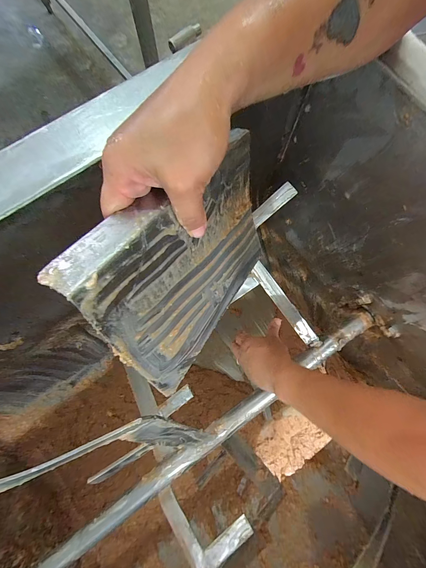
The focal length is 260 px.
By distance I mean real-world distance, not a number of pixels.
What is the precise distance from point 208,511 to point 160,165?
778 mm

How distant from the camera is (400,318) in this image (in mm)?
412

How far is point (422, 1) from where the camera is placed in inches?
7.68

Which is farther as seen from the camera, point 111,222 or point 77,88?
point 77,88

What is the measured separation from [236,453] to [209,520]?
0.243 metres

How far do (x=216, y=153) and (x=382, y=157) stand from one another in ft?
0.740

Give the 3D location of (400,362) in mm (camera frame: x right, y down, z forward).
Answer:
(353, 148, 484)

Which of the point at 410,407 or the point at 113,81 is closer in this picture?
the point at 410,407

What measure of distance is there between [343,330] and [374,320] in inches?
2.49

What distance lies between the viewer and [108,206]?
170mm

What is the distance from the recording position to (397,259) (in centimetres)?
34.1

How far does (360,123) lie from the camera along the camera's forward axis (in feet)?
0.896

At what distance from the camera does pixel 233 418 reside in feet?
1.438

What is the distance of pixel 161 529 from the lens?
0.628 m

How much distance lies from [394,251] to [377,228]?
0.038 m

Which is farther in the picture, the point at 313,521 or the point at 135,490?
the point at 313,521

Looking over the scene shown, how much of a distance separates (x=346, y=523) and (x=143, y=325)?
598mm

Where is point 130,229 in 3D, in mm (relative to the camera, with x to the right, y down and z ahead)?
(-52, -34, 162)

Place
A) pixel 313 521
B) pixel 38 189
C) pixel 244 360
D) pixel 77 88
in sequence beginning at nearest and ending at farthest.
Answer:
pixel 38 189
pixel 244 360
pixel 313 521
pixel 77 88

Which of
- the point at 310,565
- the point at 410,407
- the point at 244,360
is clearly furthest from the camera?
the point at 310,565

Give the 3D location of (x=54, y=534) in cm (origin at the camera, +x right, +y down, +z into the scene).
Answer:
(-36.4, 57.5, 58.9)

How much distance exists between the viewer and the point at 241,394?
0.718 m

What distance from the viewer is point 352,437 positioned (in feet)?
0.759
